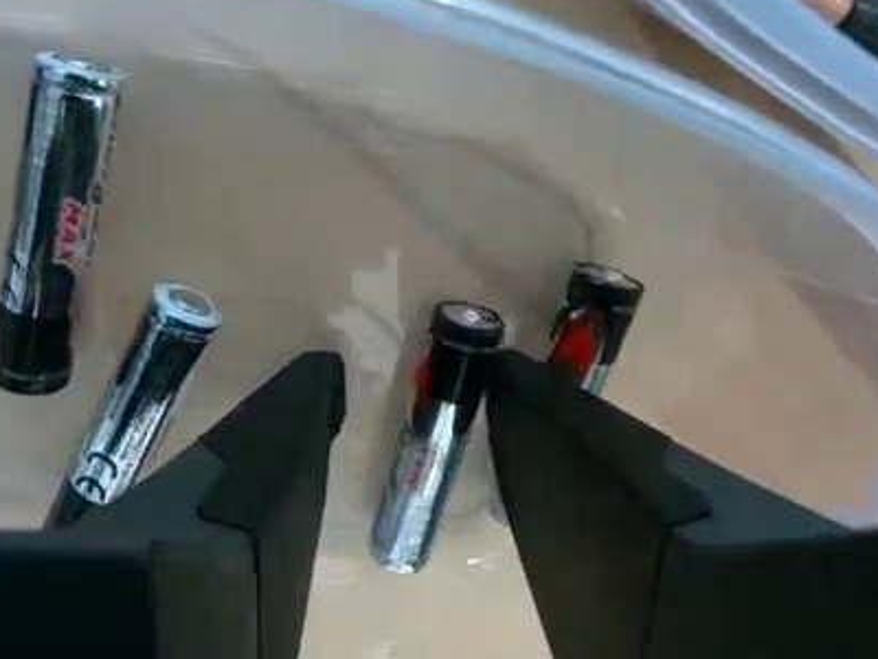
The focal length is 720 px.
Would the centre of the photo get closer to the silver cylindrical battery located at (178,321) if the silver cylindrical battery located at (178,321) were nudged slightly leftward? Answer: no
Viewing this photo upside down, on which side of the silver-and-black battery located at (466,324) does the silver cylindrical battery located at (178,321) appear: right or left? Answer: right
